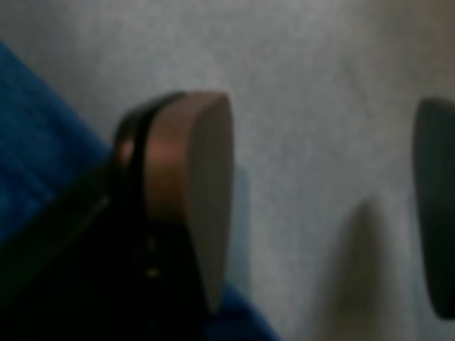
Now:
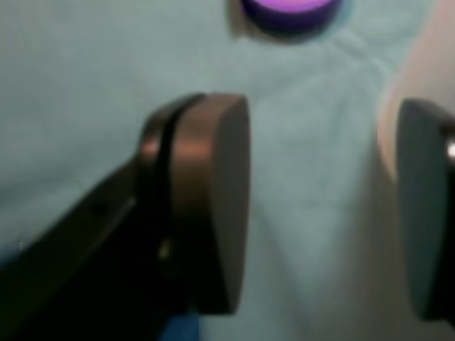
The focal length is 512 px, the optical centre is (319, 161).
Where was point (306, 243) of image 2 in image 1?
out of view
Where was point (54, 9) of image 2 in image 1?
out of view
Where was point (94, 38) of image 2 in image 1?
out of view
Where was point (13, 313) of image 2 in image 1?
on the gripper
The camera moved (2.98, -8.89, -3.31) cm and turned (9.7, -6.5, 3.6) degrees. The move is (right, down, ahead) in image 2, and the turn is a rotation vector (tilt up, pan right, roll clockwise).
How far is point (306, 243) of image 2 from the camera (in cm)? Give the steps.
In image 1: out of view, so can't triangulate
Estimated depth ≈ 19.1 cm
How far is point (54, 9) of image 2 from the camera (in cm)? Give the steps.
In image 1: out of view, so can't triangulate
Estimated depth ≈ 22.6 cm
